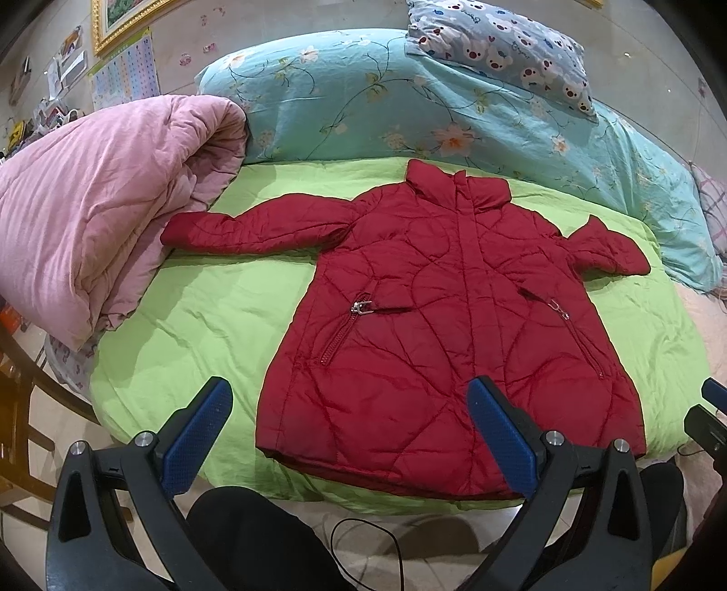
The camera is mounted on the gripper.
[INFO] which farther the spot at 214,368 or the spot at 540,163: spot at 540,163
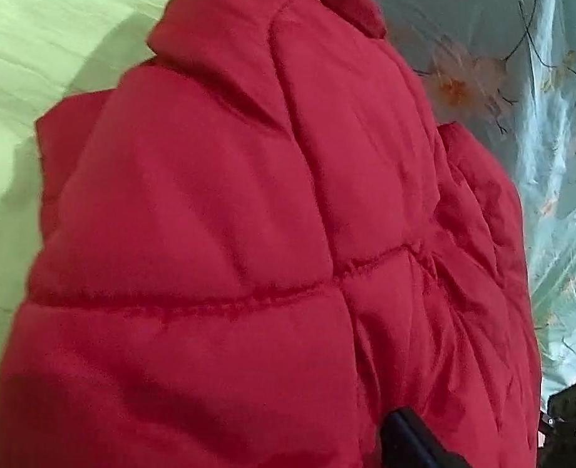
[INFO] which farther the spot at 396,394 or the spot at 549,372: spot at 549,372
